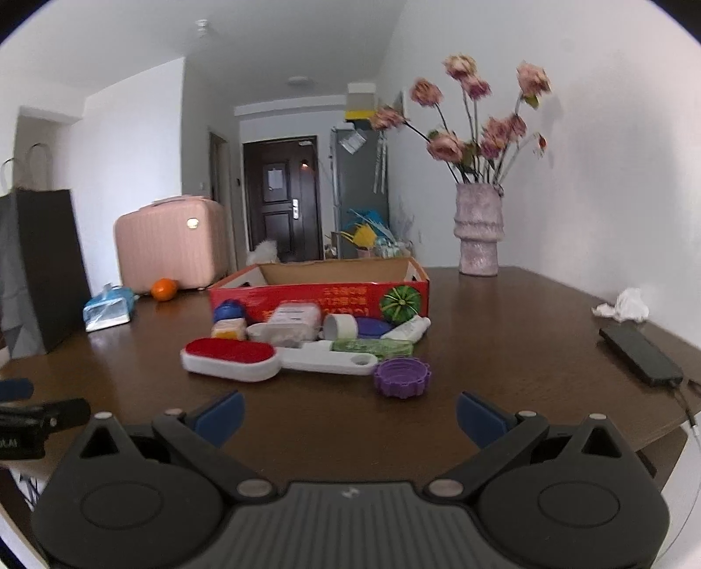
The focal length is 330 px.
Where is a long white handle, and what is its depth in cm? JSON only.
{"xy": [295, 358], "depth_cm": 34.4}
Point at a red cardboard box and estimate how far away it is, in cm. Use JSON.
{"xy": [354, 287], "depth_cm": 44.5}
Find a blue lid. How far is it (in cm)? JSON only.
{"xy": [368, 327], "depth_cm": 41.9}
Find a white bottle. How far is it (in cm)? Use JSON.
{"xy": [410, 331], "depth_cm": 39.5}
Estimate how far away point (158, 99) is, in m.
2.196
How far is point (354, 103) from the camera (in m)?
3.367
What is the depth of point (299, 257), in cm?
505.2
